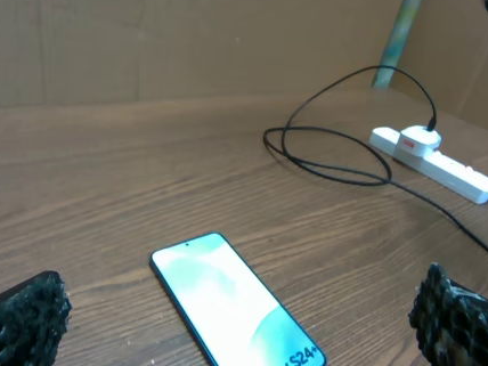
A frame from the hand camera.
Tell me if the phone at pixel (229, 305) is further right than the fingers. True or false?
false
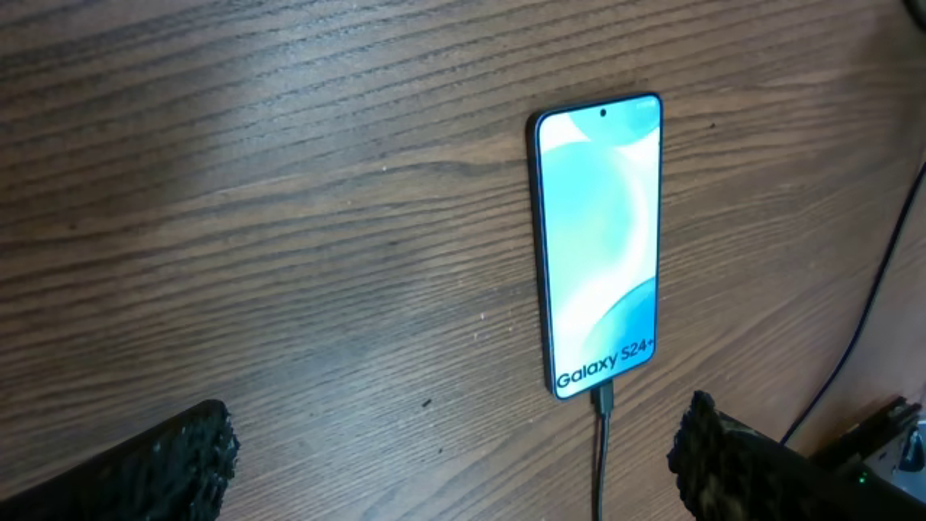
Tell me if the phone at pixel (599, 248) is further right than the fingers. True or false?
true
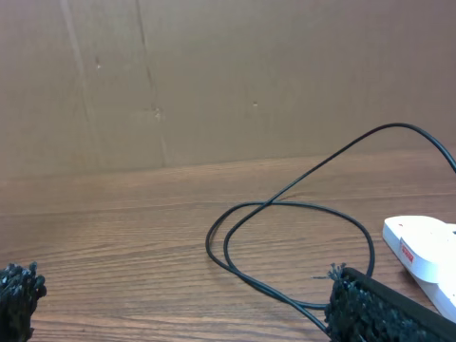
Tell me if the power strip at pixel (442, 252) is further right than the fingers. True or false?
true
